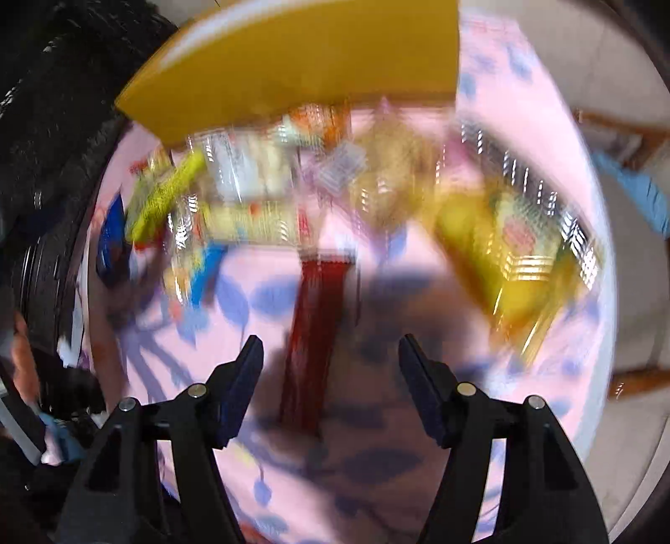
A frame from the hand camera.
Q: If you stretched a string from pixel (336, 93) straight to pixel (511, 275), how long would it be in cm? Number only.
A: 18.8
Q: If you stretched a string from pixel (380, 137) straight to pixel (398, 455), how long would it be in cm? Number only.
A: 22.5
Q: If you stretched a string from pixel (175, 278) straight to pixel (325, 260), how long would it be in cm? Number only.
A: 14.0
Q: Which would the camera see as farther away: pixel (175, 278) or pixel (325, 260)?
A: pixel (175, 278)
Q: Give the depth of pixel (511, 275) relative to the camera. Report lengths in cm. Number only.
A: 11.0
